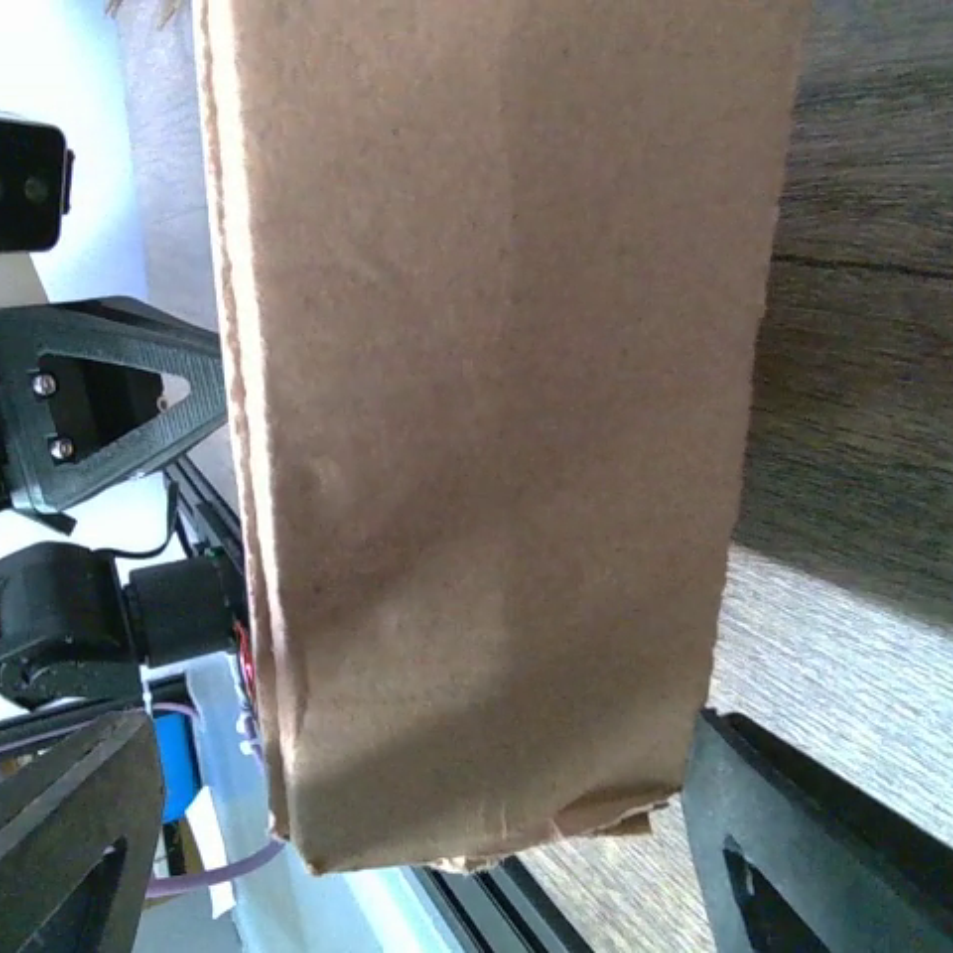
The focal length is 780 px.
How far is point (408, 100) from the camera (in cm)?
6.2
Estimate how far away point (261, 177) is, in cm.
6.2
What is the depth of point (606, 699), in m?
0.087
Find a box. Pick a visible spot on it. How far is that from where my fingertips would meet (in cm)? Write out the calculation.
Where the fingertips would meet: pixel (423, 756), depth ~ 9.5 cm
Box: pixel (497, 209), depth ~ 6.7 cm
Ahead = object depth - fingertip depth = 6.7 - 9.5 = -2.8 cm
Right of the fingertips ~ 0.6 cm
Down from the fingertips ~ -5.8 cm
Distance = sqrt(ahead**2 + right**2 + down**2) = sqrt((-2.8)**2 + 0.6**2 + (-5.8)**2) = 6.5 cm
